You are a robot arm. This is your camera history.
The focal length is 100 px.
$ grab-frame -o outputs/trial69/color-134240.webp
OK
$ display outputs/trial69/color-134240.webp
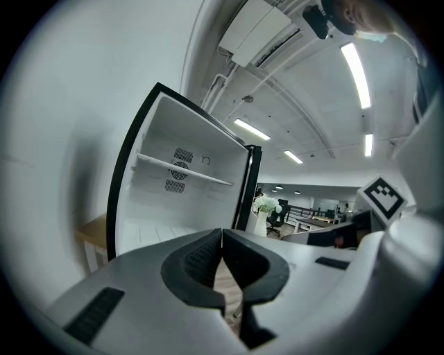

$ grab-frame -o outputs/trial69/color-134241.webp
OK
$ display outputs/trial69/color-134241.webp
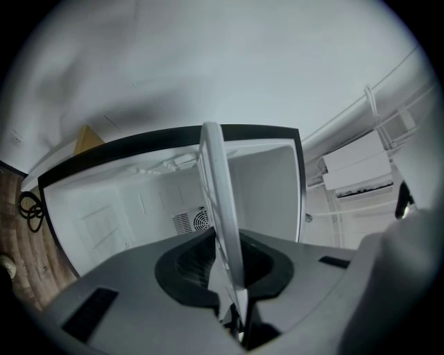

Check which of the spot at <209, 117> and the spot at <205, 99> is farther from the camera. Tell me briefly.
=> The spot at <209, 117> is further away.
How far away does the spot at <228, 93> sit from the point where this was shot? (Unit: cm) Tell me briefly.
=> 28cm.
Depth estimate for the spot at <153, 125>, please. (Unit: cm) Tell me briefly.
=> About 30cm from the camera.
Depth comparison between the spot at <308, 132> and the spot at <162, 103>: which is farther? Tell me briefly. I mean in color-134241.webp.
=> My answer is the spot at <308, 132>.
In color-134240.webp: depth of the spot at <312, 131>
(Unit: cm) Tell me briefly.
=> 293cm, roughly.
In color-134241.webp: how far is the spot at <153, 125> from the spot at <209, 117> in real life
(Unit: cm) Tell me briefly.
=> Looks like 20cm.
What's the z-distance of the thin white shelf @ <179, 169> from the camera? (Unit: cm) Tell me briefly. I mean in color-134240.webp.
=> I'd estimate 29cm.
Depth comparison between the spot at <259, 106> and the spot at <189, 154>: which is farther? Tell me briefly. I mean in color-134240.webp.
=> The spot at <259, 106> is further away.
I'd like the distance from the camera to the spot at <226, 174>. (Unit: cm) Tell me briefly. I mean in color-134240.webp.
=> The depth is 49cm.
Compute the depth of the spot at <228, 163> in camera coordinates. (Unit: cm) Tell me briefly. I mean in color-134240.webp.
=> Roughly 49cm.
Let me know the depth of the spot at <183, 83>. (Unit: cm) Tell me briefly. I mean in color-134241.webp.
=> About 21cm from the camera.
